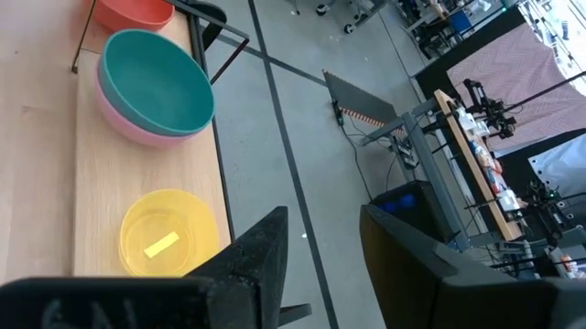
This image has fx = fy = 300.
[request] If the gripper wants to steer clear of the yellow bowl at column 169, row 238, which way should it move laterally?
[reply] right
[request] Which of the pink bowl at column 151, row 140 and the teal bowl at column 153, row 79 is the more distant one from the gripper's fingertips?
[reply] teal bowl
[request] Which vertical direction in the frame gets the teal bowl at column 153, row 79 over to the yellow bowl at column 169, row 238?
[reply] down
